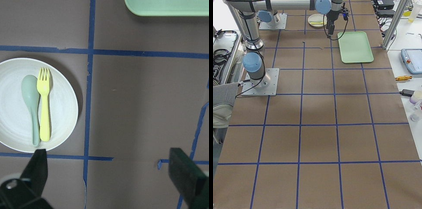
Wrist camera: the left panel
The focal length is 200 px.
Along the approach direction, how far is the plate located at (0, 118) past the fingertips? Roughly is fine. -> 26 centimeters
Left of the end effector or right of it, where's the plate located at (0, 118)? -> left
